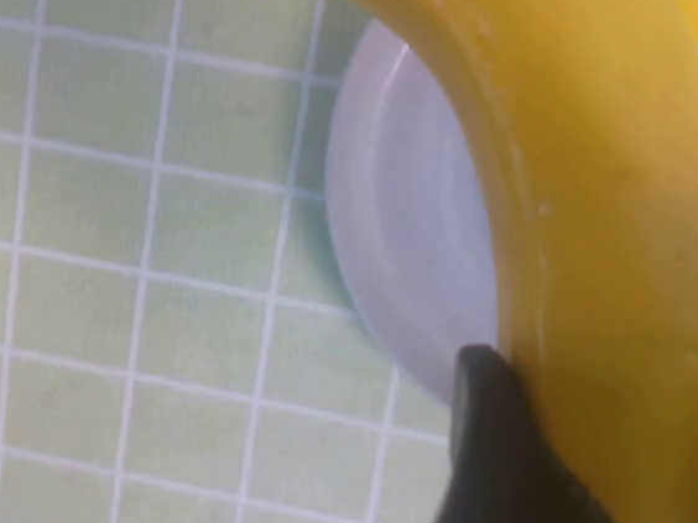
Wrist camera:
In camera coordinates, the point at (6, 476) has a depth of 29.9 cm.
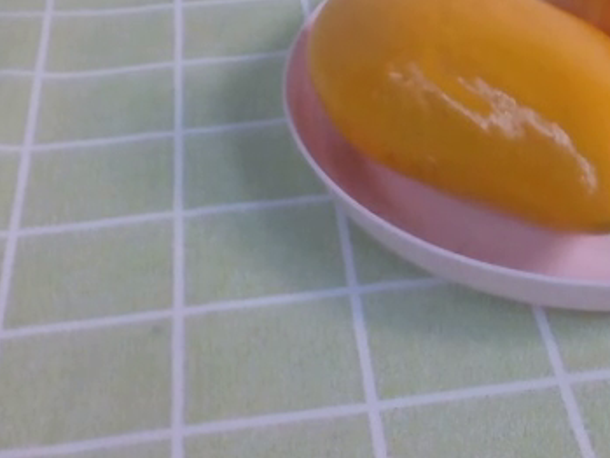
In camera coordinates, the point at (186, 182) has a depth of 32.5 cm.
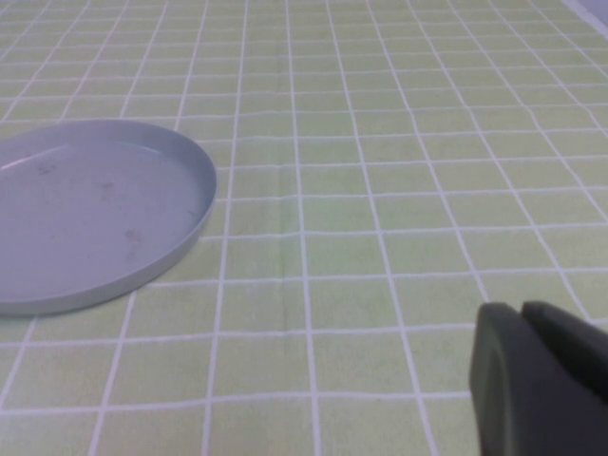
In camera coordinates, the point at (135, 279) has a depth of 32.9 cm.
